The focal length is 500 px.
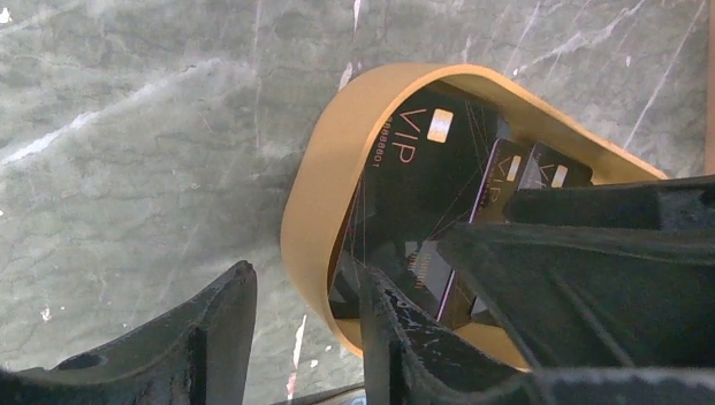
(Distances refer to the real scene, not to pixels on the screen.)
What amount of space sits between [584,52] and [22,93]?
23.2cm

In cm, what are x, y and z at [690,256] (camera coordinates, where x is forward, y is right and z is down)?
(11.5, 7.5, 1.2)

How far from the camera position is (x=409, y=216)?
0.183m

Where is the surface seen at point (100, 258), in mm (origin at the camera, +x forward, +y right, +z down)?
(154, -83, 18)

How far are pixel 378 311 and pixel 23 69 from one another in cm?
11.5

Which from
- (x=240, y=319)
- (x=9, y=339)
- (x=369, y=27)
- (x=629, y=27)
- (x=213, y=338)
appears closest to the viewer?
(x=213, y=338)

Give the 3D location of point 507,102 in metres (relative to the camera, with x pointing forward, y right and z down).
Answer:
(0.177, 0.052, -0.035)

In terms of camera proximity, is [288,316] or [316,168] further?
[288,316]

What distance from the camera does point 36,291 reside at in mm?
146

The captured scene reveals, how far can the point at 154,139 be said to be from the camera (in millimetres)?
153

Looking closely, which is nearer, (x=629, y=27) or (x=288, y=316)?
(x=288, y=316)

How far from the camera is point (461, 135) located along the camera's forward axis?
0.602ft

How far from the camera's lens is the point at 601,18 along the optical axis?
0.795 ft

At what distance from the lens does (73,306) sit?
6.03 inches

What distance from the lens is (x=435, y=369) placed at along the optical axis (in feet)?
0.238

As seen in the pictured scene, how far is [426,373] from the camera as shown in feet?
0.227

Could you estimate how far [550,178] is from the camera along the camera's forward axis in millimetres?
216

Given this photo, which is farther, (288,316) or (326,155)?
(288,316)

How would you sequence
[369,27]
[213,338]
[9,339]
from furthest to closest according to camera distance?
1. [369,27]
2. [9,339]
3. [213,338]

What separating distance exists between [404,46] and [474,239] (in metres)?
0.081

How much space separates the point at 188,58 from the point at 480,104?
0.102m

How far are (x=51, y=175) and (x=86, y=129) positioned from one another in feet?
0.056

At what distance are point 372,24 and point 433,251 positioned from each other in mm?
87
